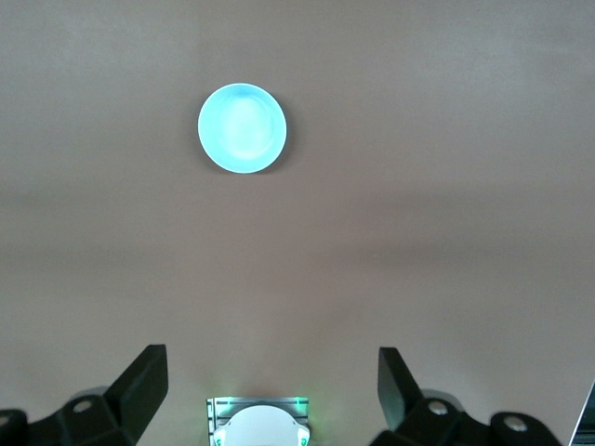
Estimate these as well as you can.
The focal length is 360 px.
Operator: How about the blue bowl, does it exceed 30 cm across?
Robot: No
